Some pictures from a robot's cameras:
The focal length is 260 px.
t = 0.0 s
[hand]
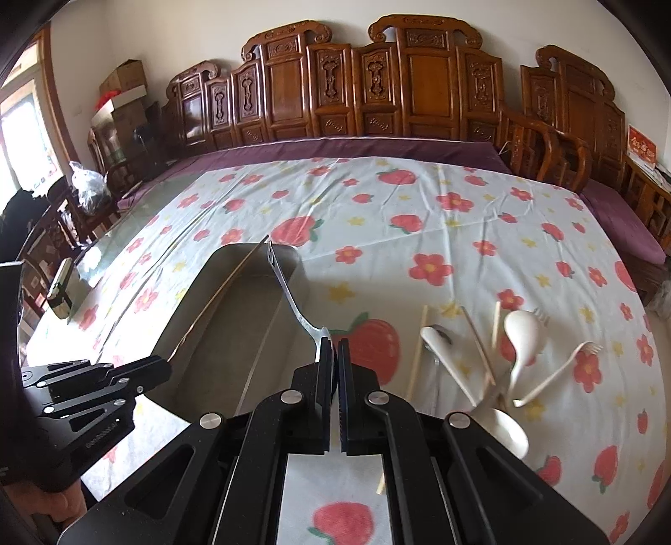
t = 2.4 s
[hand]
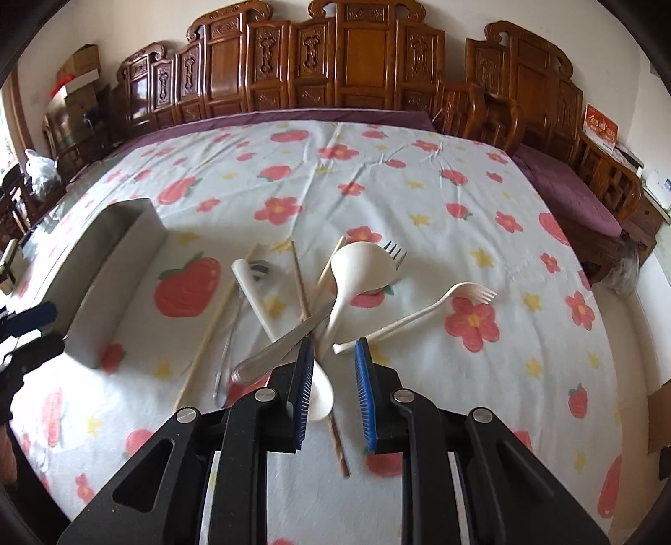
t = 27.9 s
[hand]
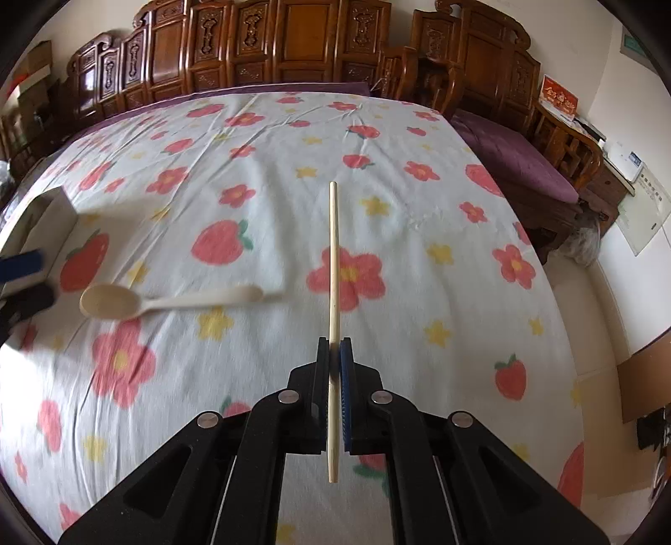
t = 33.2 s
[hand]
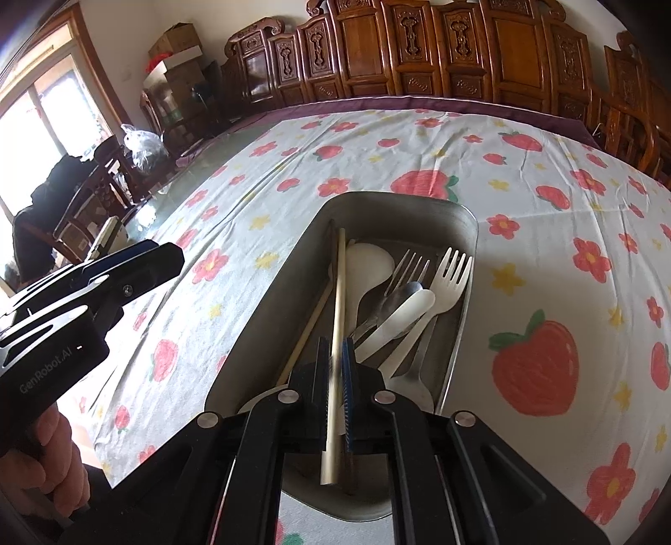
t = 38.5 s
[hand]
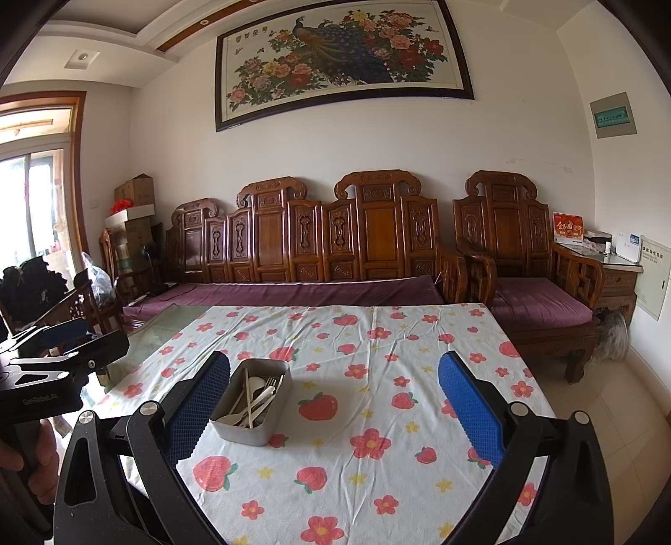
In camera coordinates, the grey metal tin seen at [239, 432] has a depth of 0.366 meters.
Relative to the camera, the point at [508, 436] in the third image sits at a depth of 0.122 meters.
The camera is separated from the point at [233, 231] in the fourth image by 0.316 meters.
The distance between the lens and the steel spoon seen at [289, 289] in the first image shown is 0.240 meters.
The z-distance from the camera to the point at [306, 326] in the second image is 0.196 meters.
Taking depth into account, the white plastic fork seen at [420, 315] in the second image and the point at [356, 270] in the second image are 0.063 meters apart.
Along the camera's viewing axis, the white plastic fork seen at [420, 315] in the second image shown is 0.200 meters out.
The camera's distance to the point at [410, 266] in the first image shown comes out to 0.308 meters.
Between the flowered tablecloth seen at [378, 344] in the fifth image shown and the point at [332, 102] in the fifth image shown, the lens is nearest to the flowered tablecloth seen at [378, 344] in the fifth image shown.
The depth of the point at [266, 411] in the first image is 0.072 meters.
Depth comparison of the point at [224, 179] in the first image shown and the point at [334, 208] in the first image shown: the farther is the point at [224, 179] in the first image shown.
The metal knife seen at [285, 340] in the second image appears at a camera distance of 0.187 meters.
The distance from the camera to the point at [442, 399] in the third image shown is 0.138 meters.
